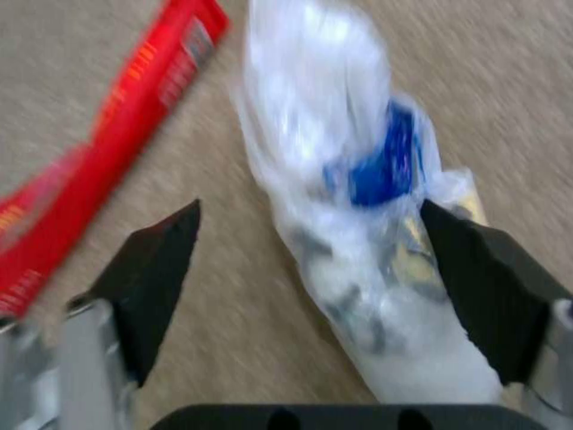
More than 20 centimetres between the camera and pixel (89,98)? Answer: yes
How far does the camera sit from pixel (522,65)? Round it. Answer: 18 centimetres or so.
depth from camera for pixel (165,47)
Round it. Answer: It's roughly 20 centimetres from the lens.
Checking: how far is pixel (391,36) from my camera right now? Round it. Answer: Pixel (391,36) sits about 21 centimetres away.
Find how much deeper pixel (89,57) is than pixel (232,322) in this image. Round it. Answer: 13 centimetres.
